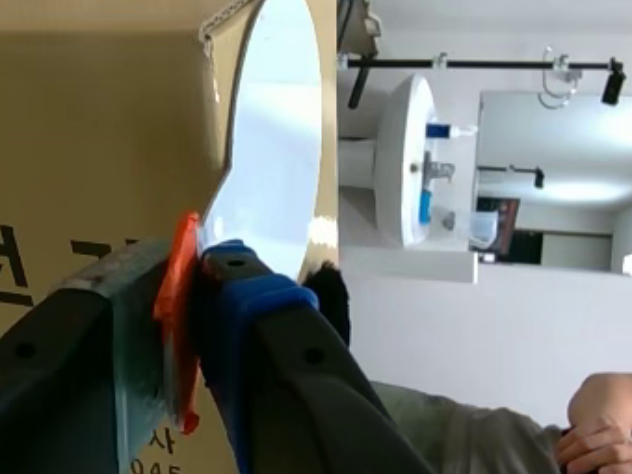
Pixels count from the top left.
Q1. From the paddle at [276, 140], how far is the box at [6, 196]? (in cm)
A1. 5.5 centimetres

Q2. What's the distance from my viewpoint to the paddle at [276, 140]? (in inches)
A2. 5.9 inches

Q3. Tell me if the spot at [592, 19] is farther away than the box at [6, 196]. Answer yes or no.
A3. yes

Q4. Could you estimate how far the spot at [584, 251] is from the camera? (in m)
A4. 2.682 metres

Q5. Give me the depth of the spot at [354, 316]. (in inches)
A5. 102.3 inches

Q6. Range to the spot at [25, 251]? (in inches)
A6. 5.6 inches

